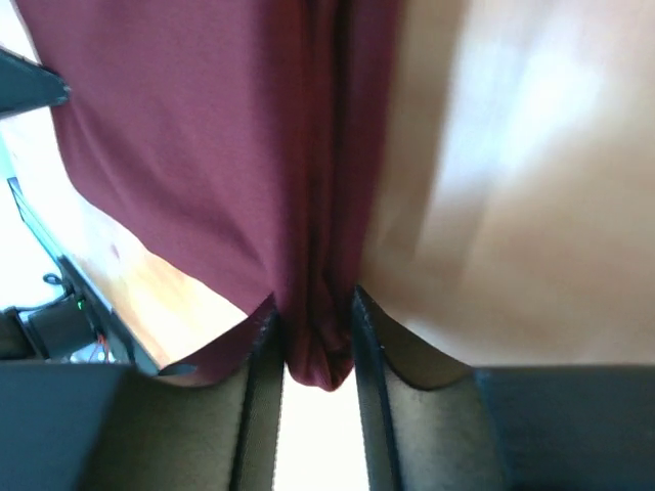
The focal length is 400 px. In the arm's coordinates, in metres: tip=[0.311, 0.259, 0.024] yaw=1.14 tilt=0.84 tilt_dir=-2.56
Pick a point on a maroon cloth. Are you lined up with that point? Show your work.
Maroon cloth: pixel (219, 125)
Where the gripper would land if lowered vertically: (320, 297)
Offset right in the image ≈ -0.045 m
Offset up in the image ≈ 0.059 m
Image right, in the arm's axes = (cos(yaw), sin(yaw)) = (cos(1.14), sin(1.14)) = (0.418, 0.909)
Image up, in the arm's axes = (-sin(yaw), cos(yaw)) = (-0.909, 0.418)
Move = offset right × image right + offset up × image up = -0.045 × (0.418, 0.909) + 0.059 × (-0.909, 0.418) = (-0.072, -0.016) m
Goal = tip + move = (0.311, 0.259) + (-0.072, -0.016) = (0.239, 0.243) m
Length of the move = √((-0.072)² + (-0.016)²) = 0.074 m
Lined up (within 0.02 m)? 0.074 ≥ 0.02, so no
